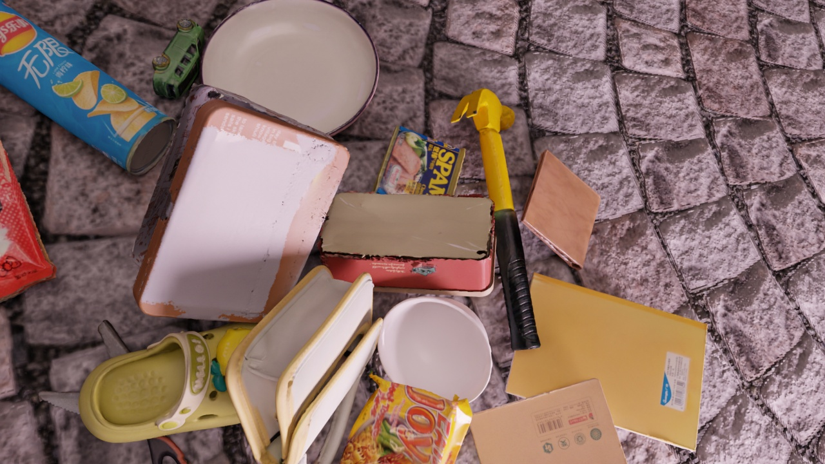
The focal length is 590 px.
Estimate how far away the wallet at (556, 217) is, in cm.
69.8
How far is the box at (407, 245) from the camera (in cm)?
58.4
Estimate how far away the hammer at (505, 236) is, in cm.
66.2
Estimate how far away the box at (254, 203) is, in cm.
50.5
